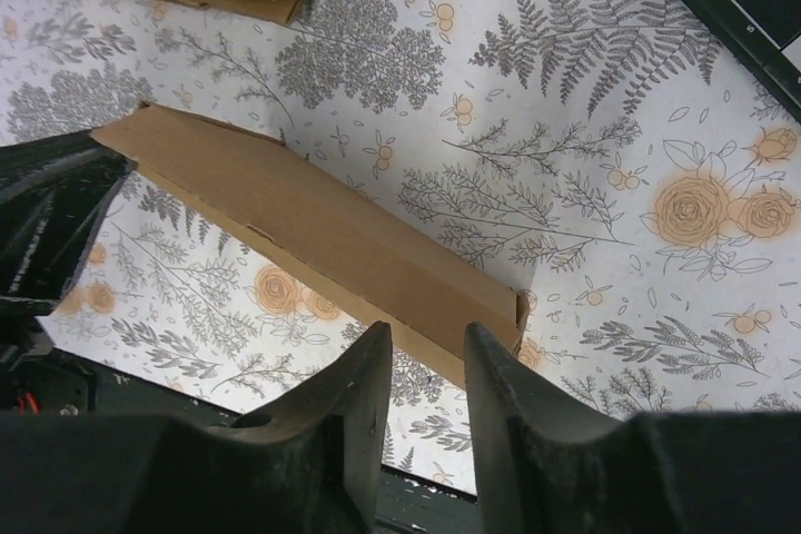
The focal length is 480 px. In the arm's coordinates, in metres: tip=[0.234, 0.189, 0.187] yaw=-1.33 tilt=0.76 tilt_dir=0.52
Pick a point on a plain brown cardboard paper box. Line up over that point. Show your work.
Plain brown cardboard paper box: at (396, 280)
Spot straight below the gripper: (465, 293)
Offset right in the picture ≈ -0.028 m
Offset up in the picture ≈ 0.006 m
Picture right, in the arm's axes = (cos(yaw), sin(yaw)) = (cos(-1.33), sin(-1.33)) = (0.238, -0.971)
Picture up, in the arm's axes = (-sin(yaw), cos(yaw)) = (0.971, 0.238)
Move = offset right · picture right + offset up · picture up = -0.028 · (0.238, -0.971) + 0.006 · (0.971, 0.238) = (-0.001, 0.029) m
New position = tip + move = (0.234, 0.189) + (-0.001, 0.029) = (0.233, 0.218) m
Distance to move = √((-0.001)² + 0.029²) = 0.029 m
Already lined up (within 0.02 m)? 0.029 ≥ 0.02, so no
